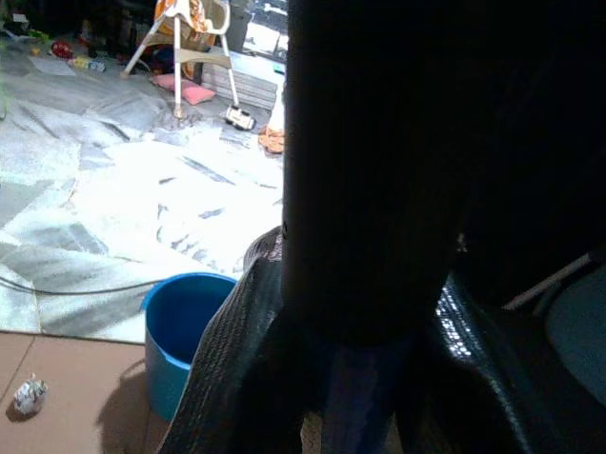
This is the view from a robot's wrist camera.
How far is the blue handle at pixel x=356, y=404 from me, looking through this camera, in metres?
0.065 m.
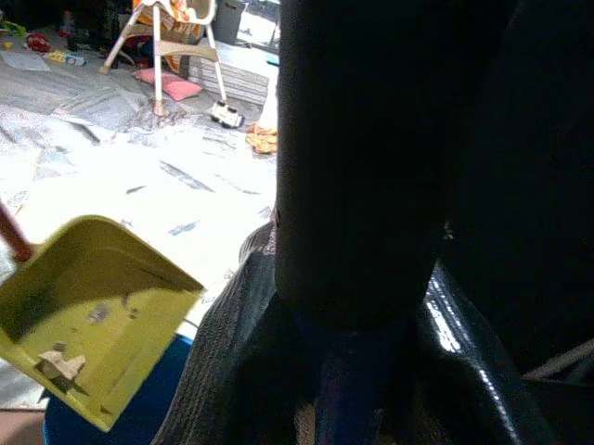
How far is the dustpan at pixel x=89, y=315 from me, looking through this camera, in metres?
0.648 m.
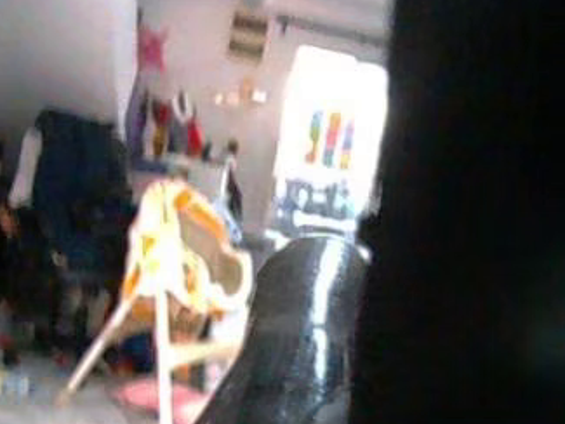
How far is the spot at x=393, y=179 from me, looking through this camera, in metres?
0.054 m.
